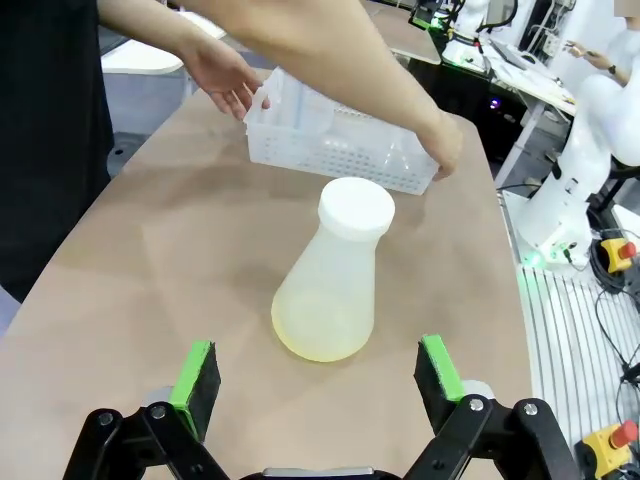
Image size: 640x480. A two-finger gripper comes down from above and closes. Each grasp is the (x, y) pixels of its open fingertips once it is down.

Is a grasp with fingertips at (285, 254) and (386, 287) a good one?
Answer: No

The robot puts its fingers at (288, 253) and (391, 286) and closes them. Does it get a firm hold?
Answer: No

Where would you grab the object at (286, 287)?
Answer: [[297, 227], [392, 258]]

